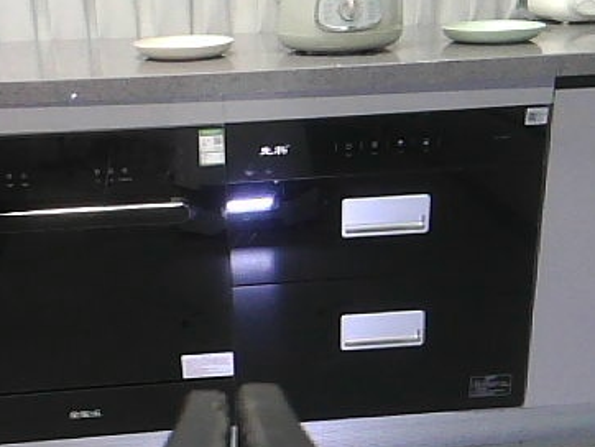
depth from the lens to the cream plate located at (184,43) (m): 1.66
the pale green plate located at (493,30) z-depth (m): 1.62
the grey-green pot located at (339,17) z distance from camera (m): 1.49
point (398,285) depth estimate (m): 1.60
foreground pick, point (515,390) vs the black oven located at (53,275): black oven located at (53,275)
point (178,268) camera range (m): 1.50
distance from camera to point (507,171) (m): 1.55
